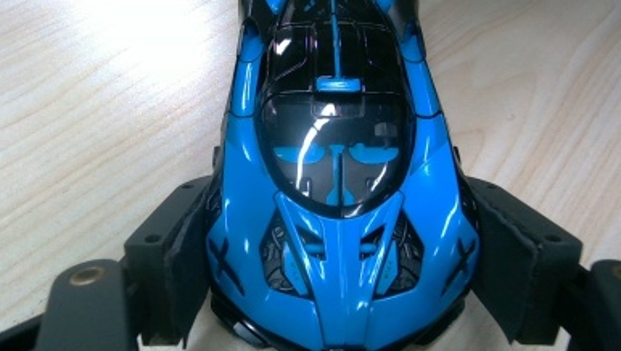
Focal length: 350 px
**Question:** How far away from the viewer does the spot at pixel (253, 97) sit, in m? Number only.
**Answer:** 0.087

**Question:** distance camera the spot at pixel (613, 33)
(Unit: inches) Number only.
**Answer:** 6.4

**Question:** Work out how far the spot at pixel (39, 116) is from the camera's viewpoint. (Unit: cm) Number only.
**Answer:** 12.8

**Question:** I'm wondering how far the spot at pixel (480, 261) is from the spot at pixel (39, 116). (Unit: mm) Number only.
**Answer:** 155

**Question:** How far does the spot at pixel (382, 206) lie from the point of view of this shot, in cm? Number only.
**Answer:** 7.4

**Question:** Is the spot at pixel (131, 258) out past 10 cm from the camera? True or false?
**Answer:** false

